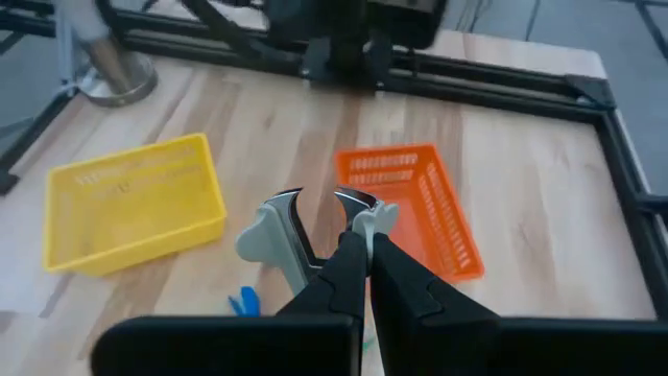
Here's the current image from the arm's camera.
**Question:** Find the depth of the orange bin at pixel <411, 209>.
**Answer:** Around 15.5 in.

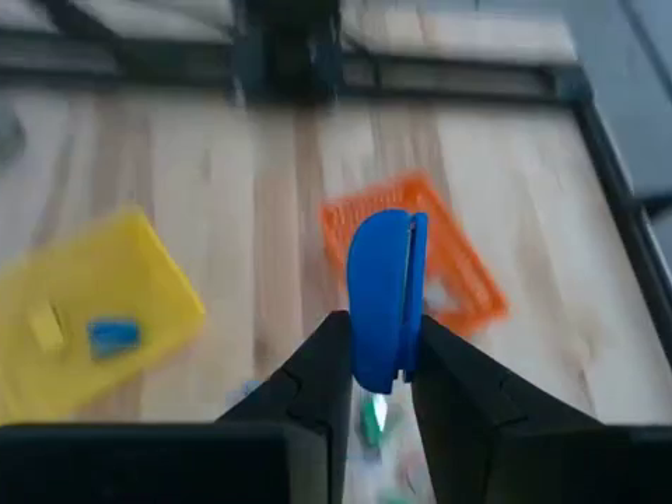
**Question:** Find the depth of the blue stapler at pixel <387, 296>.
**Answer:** Around 3.7 in.

